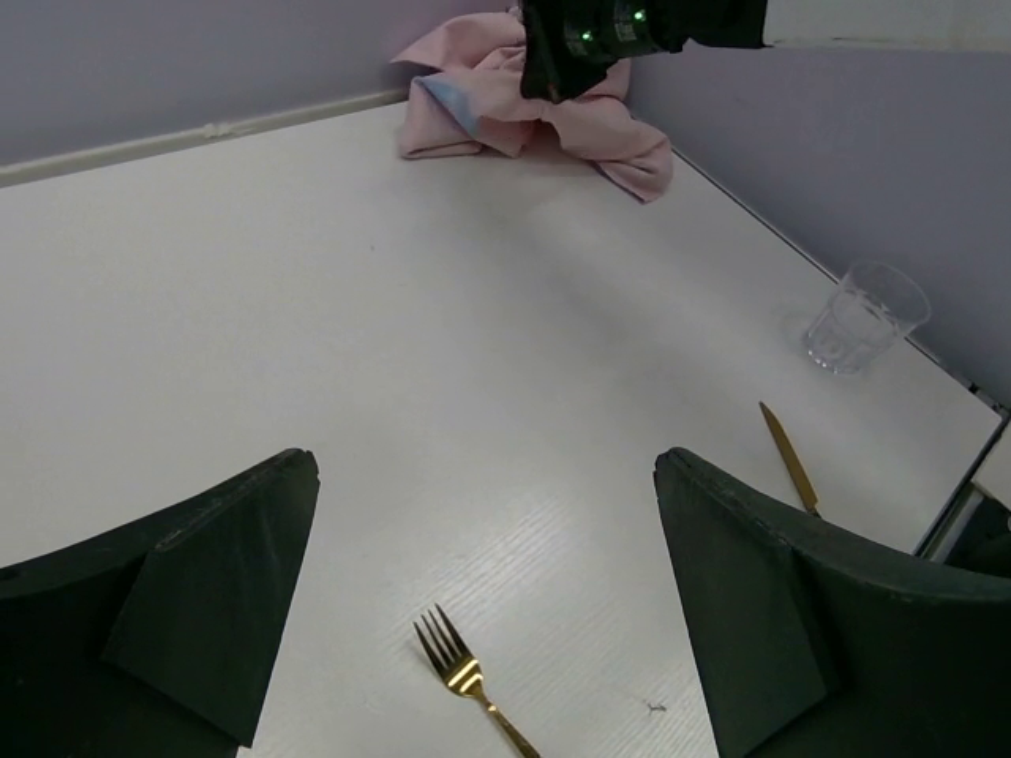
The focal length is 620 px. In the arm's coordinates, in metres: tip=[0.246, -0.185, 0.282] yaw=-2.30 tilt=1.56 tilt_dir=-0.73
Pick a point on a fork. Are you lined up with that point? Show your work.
Fork: pixel (466, 678)
Where the gripper would land if it went straight down: (394, 702)
Gap right in the image ~ 0.043 m
Gap up in the image ~ 0.015 m
Image right, in the arm's axes = (cos(yaw), sin(yaw)) = (cos(-2.30), sin(-2.30)) = (-0.666, -0.746)
Image up, in the arm's axes = (-sin(yaw), cos(yaw)) = (0.746, -0.666)
Move = gap right * image right + gap up * image up = 0.043 * (-0.666, -0.746) + 0.015 * (0.746, -0.666) = (-0.017, -0.042) m
Target = tip + move = (0.246, -0.185) + (-0.017, -0.042) = (0.229, -0.227) m
Distance to move = sqrt((-0.017)**2 + (-0.042)**2) = 0.045 m
Lined up (within 0.02 m)? 0.045 >= 0.02, so no
